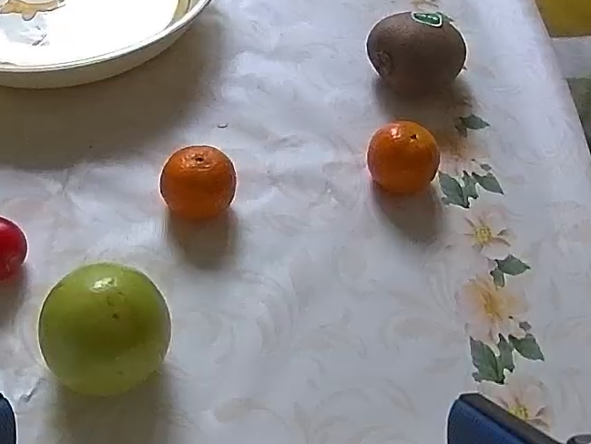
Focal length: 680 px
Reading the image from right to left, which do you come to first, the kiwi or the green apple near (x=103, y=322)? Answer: the kiwi
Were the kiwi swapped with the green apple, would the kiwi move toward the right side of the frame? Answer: no
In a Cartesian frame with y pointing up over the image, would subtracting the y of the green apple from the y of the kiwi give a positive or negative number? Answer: positive
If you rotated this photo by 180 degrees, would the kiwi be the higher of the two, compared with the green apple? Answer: no
